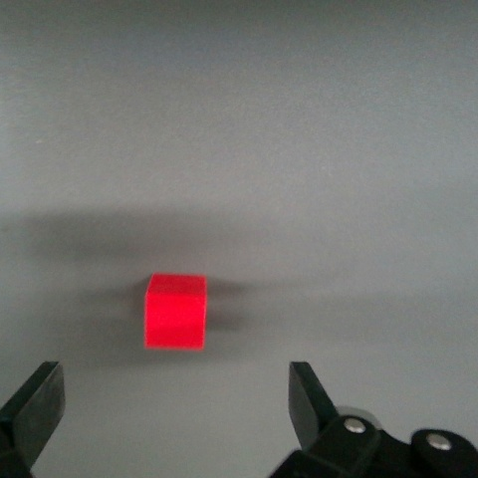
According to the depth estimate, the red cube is 0.221 meters from the camera.
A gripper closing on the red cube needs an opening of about 0.035 meters.
